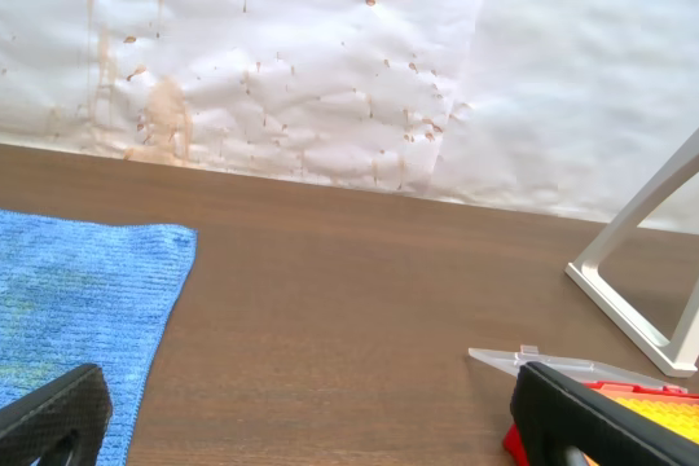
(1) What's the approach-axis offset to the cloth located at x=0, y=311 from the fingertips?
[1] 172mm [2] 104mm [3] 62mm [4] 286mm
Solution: 1
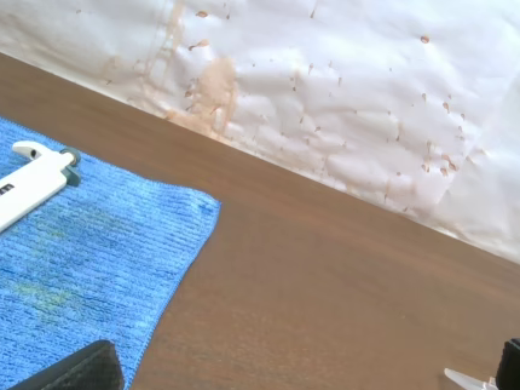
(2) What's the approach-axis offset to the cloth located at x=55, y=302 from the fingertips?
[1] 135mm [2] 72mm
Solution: 1
